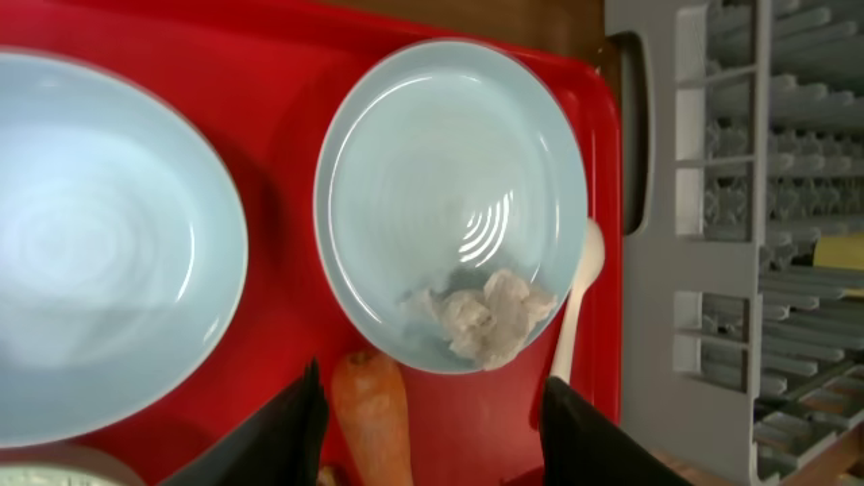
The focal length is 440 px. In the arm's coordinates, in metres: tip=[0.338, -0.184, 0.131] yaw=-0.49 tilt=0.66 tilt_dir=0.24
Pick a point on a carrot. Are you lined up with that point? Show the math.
Carrot: pixel (370, 404)
Going straight down, the gripper lands at: (288, 301)
Error right in the picture: about 0.031 m
Error up in the picture: about -0.046 m
Picture right, in the arm's axes = (cos(yaw), sin(yaw)) = (cos(-0.49), sin(-0.49)) = (0.882, -0.471)
Picture up, in the arm's axes = (-sin(yaw), cos(yaw)) = (0.471, 0.882)
Move = error right * picture right + error up * picture up = 0.031 * (0.882, -0.471) + (-0.046) * (0.471, 0.882) = (0.006, -0.055) m
New position = tip + move = (0.338, -0.184) + (0.006, -0.055) = (0.344, -0.239) m
Length of the move = sqrt(0.006^2 + (-0.055)^2) = 0.055 m
Lined up (within 0.02 m)? 0.055 >= 0.02, so no
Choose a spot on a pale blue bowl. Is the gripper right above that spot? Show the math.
Pale blue bowl: pixel (451, 196)
Going straight down, the gripper lands at: (288, 301)
Error right in the picture: about 0.095 m
Error up in the picture: about 0.056 m
Picture right, in the arm's axes = (cos(yaw), sin(yaw)) = (cos(-0.49), sin(-0.49)) = (0.882, -0.471)
Picture up, in the arm's axes = (-sin(yaw), cos(yaw)) = (0.471, 0.882)
Move = error right * picture right + error up * picture up = 0.095 * (0.882, -0.471) + 0.056 * (0.471, 0.882) = (0.110, 0.005) m
New position = tip + move = (0.338, -0.184) + (0.110, 0.005) = (0.448, -0.179) m
Length of the move = sqrt(0.110^2 + 0.005^2) = 0.110 m
Lined up (within 0.02 m)? 0.110 >= 0.02, so no
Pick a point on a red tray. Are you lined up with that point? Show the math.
Red tray: pixel (253, 65)
Going straight down, the gripper lands at: (288, 301)
Error right in the picture: about -0.016 m
Error up in the picture: about 0.114 m
Picture right, in the arm's axes = (cos(yaw), sin(yaw)) = (cos(-0.49), sin(-0.49)) = (0.882, -0.471)
Picture up, in the arm's axes = (-sin(yaw), cos(yaw)) = (0.471, 0.882)
Move = error right * picture right + error up * picture up = -0.016 * (0.882, -0.471) + 0.114 * (0.471, 0.882) = (0.040, 0.108) m
New position = tip + move = (0.338, -0.184) + (0.040, 0.108) = (0.378, -0.076) m
Length of the move = sqrt(0.040^2 + 0.108^2) = 0.115 m
Lined up (within 0.02 m)? 0.115 >= 0.02, so no
